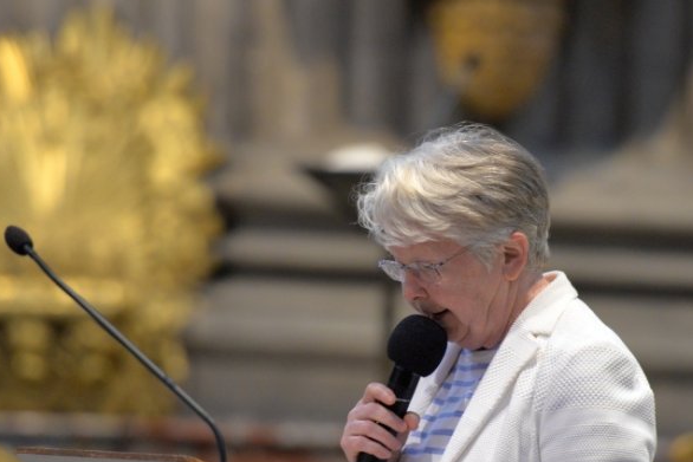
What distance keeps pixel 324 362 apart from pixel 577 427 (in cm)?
926

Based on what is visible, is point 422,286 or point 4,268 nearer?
point 422,286

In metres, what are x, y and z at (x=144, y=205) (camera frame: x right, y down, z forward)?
(-0.63, -0.08, 14.41)

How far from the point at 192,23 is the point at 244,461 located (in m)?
1.94

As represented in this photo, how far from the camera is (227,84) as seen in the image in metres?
14.8

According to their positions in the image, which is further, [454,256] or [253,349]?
[253,349]

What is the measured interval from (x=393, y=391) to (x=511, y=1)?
9.27 meters

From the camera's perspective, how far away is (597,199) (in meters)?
15.1

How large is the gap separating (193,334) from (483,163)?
901 cm

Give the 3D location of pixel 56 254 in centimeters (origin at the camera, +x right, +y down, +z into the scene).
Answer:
(-91, 7, 1439)

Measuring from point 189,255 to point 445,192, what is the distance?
9187 mm

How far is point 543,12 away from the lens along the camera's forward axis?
14.8m

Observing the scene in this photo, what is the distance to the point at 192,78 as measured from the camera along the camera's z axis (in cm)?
1466

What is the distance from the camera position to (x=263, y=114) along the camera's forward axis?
589 inches

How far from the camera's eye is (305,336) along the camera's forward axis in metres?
14.5

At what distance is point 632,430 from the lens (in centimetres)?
531

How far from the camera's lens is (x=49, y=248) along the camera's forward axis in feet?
47.3

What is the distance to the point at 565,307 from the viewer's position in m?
5.51

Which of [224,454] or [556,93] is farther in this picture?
[556,93]

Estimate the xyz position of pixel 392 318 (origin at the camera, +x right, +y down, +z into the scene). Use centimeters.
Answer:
(14, 27, 1435)

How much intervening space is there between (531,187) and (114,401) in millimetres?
8868
